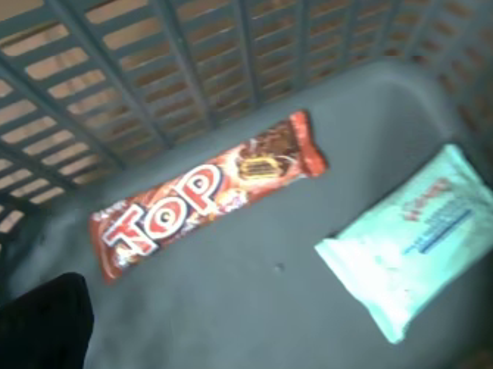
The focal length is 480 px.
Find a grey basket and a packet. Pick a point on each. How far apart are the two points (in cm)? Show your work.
Grey basket: at (90, 28), depth ≈ 20.7 cm
Packet: at (439, 222), depth ≈ 35.0 cm
Gap across the image ≈ 21.9 cm
Depth gap = 35.0 - 20.7 = 14.3 cm
Straight-line distance = √(gap across the image² + depth gap²) = √(21.9² + 14.3²) = 26.2 cm
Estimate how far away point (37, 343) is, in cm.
8.0
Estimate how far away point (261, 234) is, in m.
0.358
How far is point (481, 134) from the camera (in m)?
0.369
